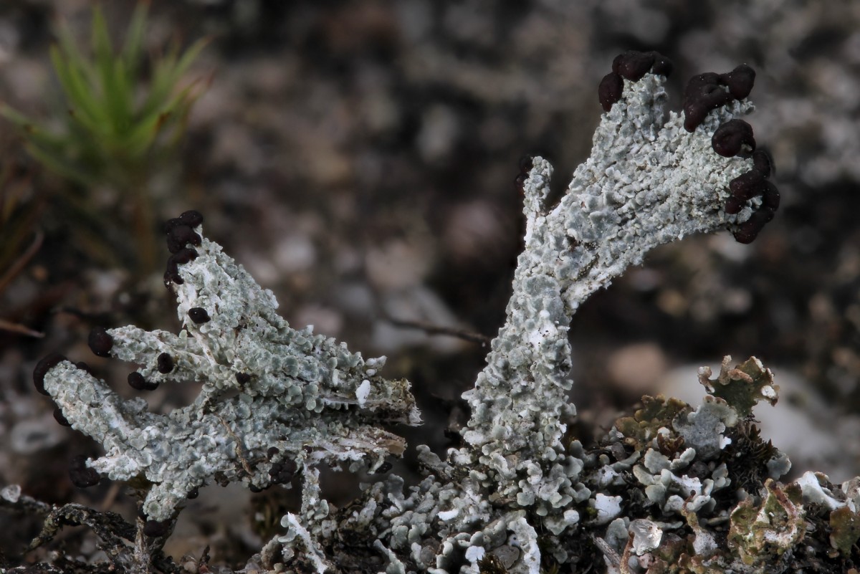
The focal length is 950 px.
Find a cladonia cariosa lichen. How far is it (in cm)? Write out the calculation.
Location: (239, 390)
Edge pixels: (46, 378), (414, 403)
Span in pixels = sqrt((414 - 46)^2 + (403 - 378)^2) = 369 px
Actual span: about 1.3 cm
Distance from the camera = focal length * actual span / span in pixels = 950 * 1.3 / 369 = 3.3 cm
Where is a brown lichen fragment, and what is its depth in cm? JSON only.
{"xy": [741, 384], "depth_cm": 3.5}
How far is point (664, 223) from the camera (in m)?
0.035
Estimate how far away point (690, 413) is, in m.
0.036
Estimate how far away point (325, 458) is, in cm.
3.5
